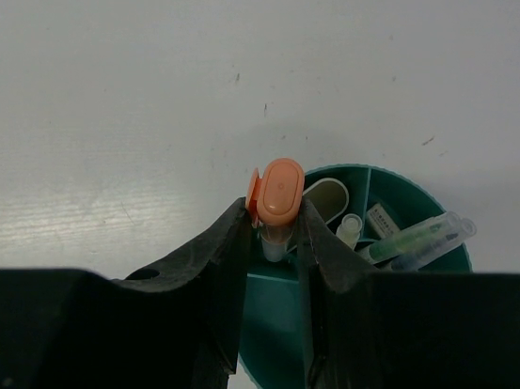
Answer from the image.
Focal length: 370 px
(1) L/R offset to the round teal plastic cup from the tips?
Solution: Left 0.4 centimetres
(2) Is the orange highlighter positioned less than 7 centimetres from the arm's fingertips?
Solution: Yes
